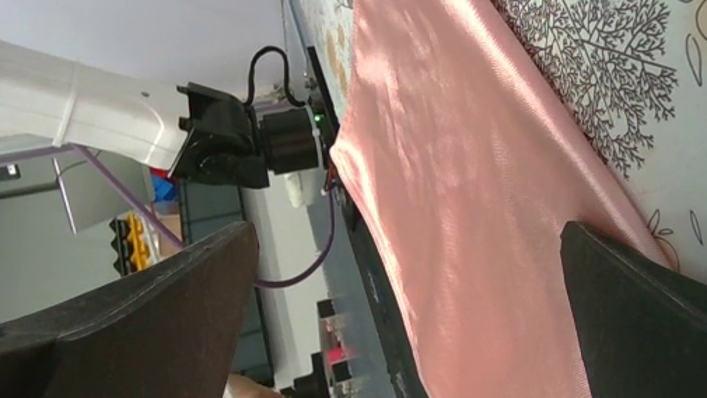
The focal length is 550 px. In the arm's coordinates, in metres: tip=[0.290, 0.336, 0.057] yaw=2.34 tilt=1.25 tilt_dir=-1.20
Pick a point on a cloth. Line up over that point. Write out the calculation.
Cloth: pixel (466, 167)
Going straight down, the gripper lands at: (544, 205)
Offset right in the image ≈ -0.054 m
Offset up in the image ≈ -0.016 m, ignoring height (the point only appears above the landing spot because of the viewpoint)
Image right, in the arm's axes = (cos(yaw), sin(yaw)) = (cos(2.34), sin(2.34)) = (-0.696, 0.718)
Image up, in the arm's axes = (-sin(yaw), cos(yaw)) = (-0.718, -0.696)
Move = offset right × image right + offset up × image up = -0.054 × (-0.696, 0.718) + (-0.016) × (-0.718, -0.696) = (0.049, -0.028) m
New position = tip + move = (0.290, 0.336) + (0.049, -0.028) = (0.339, 0.308) m
Distance to move = √(0.049² + (-0.028)²) = 0.056 m
Lined up before the move (within 0.02 m)? 0.056 ≥ 0.02, so no
